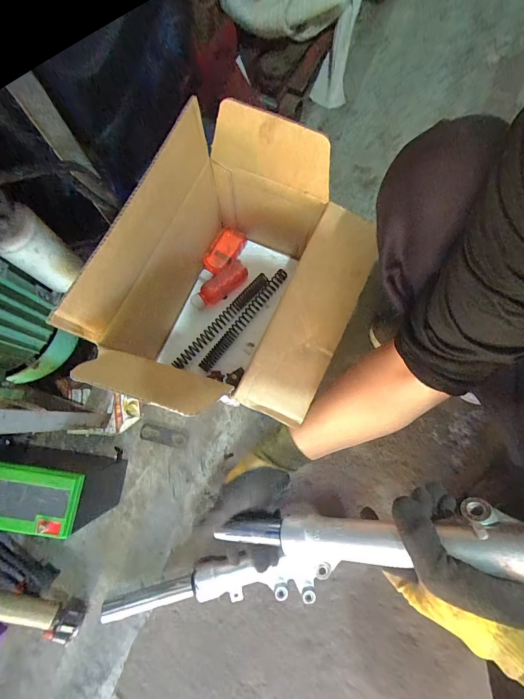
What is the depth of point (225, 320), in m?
0.612
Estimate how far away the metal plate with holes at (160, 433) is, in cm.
59.5
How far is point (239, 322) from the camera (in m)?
0.616
